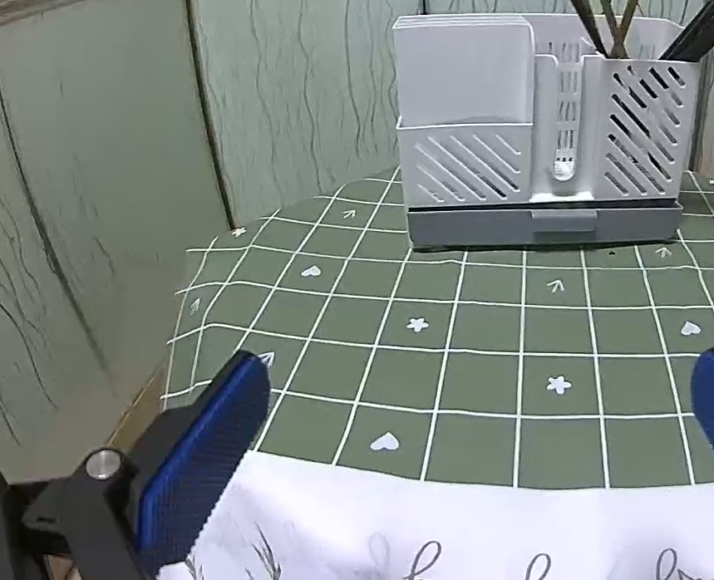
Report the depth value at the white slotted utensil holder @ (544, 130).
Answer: About 35.8 cm.
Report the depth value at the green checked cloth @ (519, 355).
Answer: About 31.7 cm.
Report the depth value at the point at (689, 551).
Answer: About 18.6 cm.
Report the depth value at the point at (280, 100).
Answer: About 87.8 cm.
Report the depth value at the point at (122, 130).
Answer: About 75.0 cm.
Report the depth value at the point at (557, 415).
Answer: About 27.4 cm.
